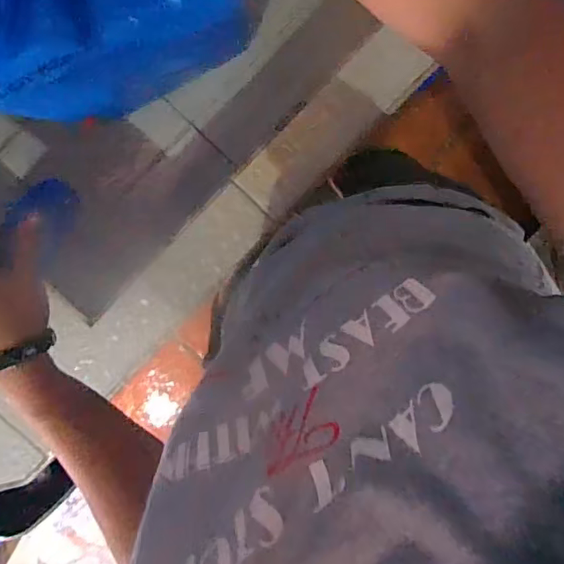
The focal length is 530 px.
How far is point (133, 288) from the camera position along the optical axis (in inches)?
28.75

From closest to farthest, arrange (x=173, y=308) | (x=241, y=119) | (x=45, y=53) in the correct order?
(x=45, y=53), (x=173, y=308), (x=241, y=119)

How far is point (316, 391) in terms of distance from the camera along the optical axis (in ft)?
0.879

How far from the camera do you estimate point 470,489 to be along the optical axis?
0.200 metres

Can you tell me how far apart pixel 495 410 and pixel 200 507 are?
15.4 centimetres

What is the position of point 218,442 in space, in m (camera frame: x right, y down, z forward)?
(-0.034, 0.083, 0.297)

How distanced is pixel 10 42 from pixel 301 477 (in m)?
0.482

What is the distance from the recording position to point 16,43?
491 millimetres

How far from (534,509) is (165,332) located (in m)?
0.606

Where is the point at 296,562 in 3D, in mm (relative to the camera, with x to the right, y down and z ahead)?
(6, 108, 227)

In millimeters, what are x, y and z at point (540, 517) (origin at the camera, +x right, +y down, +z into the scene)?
(83, 73, 180)

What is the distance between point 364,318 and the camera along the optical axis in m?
0.275

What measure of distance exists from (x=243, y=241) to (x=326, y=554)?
0.515 meters

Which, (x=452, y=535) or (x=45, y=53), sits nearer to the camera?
(x=452, y=535)

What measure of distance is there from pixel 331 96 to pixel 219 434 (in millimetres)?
486

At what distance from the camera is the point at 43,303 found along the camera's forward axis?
1.508 ft

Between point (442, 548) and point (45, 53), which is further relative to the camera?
point (45, 53)

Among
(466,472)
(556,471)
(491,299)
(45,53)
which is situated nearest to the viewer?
(556,471)

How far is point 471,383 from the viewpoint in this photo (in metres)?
0.219

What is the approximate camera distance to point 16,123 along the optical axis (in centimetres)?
83.1

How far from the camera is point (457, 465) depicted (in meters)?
0.208

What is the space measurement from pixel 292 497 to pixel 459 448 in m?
0.080

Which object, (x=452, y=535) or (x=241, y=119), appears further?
(x=241, y=119)
